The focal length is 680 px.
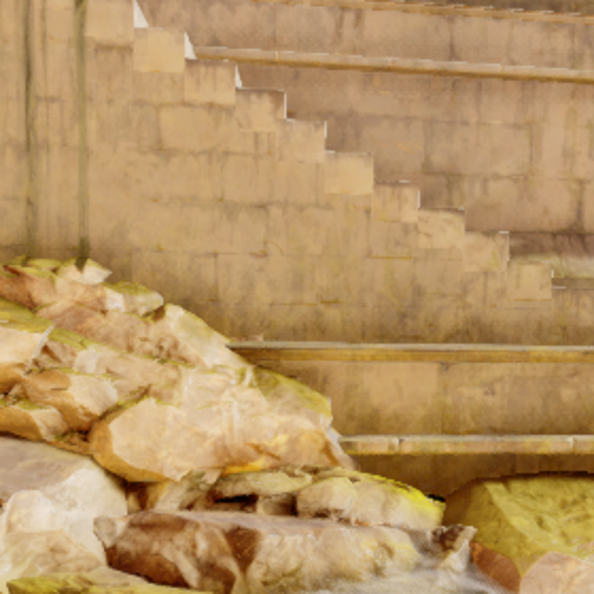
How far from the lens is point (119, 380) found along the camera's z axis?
15.0 feet

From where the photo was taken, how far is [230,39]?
312 inches

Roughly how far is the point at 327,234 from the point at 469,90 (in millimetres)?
3740

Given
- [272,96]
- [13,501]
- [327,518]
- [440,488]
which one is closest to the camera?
[13,501]

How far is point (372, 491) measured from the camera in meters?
4.49

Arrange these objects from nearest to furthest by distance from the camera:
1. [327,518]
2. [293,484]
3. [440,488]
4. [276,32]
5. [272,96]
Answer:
1. [327,518]
2. [293,484]
3. [440,488]
4. [272,96]
5. [276,32]

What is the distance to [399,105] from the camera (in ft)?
25.8

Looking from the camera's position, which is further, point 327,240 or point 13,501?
point 327,240

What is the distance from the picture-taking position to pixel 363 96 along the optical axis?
310 inches

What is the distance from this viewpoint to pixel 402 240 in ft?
16.9

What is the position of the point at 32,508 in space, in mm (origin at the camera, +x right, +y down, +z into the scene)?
(-1411, 1165, 3804)

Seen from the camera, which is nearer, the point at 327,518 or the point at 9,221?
the point at 327,518

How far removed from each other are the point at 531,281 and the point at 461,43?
3899 millimetres

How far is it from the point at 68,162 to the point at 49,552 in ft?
9.03

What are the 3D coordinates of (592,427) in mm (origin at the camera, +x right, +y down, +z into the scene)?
(2275, 1003, 4888)

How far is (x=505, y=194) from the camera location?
307 inches

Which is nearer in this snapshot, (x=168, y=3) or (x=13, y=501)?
(x=13, y=501)

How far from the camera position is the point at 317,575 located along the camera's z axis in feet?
12.4

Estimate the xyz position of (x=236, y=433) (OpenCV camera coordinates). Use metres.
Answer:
(-0.38, 0.93, 4.56)

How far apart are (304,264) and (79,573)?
8.41 ft

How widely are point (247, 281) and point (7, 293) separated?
1608 mm

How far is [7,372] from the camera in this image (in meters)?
4.45

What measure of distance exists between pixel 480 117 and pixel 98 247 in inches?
187
